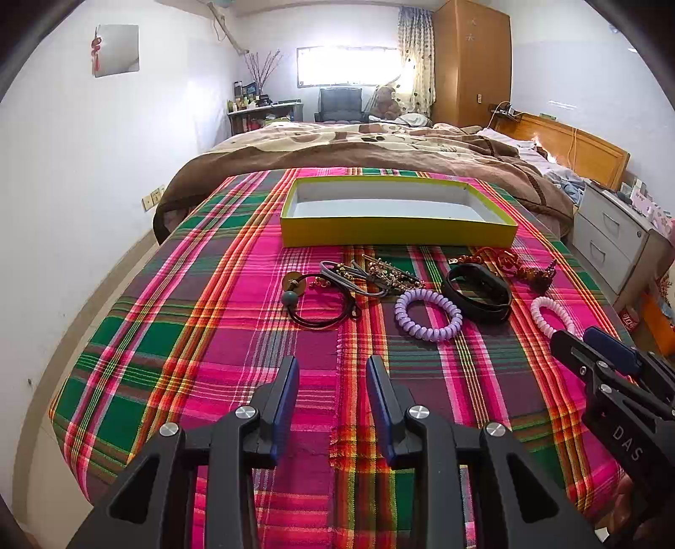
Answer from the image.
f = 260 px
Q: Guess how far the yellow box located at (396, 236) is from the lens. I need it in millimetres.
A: 259 mm
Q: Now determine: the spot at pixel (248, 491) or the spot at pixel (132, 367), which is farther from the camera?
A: The spot at pixel (132, 367)
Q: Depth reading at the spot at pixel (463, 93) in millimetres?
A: 1530 mm
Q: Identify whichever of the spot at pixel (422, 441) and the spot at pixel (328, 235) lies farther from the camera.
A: The spot at pixel (328, 235)
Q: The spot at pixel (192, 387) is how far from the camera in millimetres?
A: 145 mm
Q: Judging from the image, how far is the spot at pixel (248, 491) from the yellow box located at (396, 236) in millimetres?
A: 253 mm
